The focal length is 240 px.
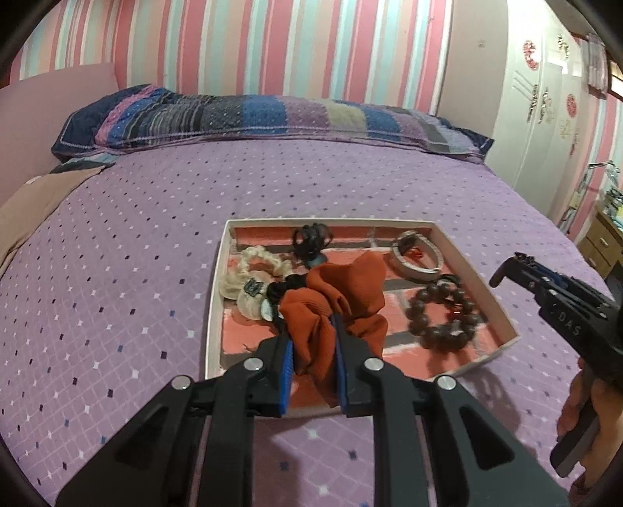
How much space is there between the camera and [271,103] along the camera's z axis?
2.616 ft

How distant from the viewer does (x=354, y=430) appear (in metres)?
0.16

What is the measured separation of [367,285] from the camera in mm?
130

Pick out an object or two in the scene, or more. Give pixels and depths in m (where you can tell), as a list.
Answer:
- white tray (502, 312): 0.229 m
- cream scrunchie (253, 281): 0.243 m
- striped patchwork pillow (273, 117): 0.784 m
- purple dotted bedspread (117, 273): 0.250 m
- brown bead bracelet (442, 312)
- rust-orange scrunchie (339, 300): 0.126 m

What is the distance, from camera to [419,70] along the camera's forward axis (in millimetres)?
1188

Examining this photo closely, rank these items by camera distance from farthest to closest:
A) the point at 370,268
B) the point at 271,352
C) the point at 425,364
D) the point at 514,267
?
1. the point at 425,364
2. the point at 514,267
3. the point at 370,268
4. the point at 271,352

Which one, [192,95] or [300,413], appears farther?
[192,95]

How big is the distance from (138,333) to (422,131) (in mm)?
1239

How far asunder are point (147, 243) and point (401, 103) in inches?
68.13

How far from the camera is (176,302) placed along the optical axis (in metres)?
0.24

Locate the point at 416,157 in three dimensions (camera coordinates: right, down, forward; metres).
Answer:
(0.427, -0.400, 0.855)

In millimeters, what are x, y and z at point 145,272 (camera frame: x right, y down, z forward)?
(-221, 22, 264)

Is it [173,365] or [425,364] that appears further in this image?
[425,364]

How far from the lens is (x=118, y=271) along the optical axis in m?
0.25

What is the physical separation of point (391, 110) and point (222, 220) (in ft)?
3.64

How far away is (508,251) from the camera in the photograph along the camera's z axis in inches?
15.78

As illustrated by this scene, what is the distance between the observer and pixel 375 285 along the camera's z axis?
131 mm

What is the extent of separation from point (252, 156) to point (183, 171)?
0.20 meters
